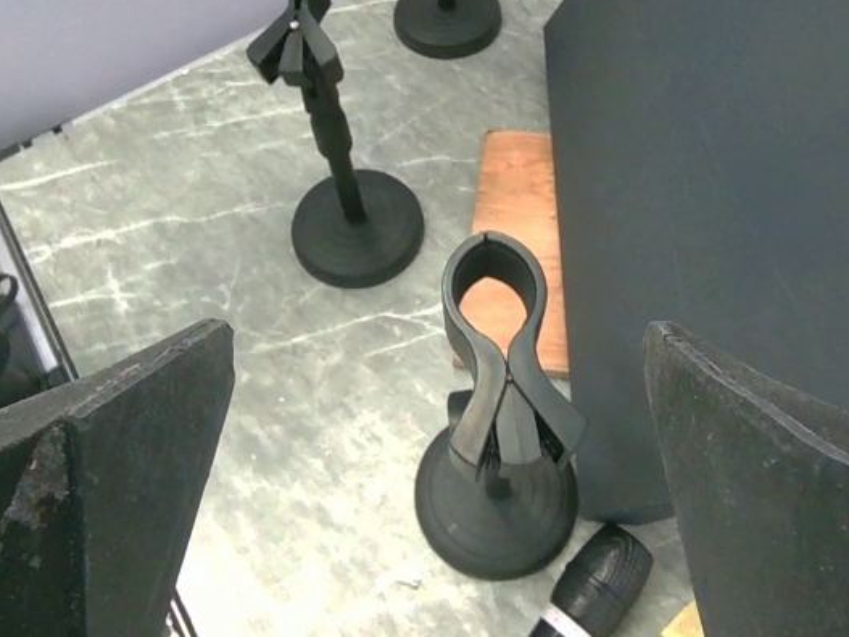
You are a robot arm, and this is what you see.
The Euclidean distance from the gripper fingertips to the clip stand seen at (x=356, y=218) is 42.3 cm.
